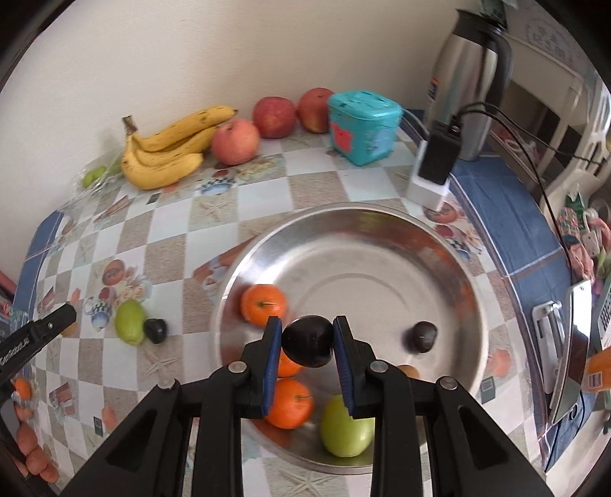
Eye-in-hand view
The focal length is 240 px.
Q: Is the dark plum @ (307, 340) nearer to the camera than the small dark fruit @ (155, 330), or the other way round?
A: dark plum
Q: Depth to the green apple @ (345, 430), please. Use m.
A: 0.128
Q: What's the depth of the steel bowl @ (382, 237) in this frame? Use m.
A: 0.229
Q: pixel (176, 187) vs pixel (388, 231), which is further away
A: pixel (176, 187)
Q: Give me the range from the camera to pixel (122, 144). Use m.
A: 0.341
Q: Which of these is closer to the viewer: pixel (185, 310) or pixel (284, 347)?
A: pixel (284, 347)
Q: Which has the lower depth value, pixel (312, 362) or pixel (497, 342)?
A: pixel (312, 362)
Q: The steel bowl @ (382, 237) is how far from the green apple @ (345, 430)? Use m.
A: 0.179
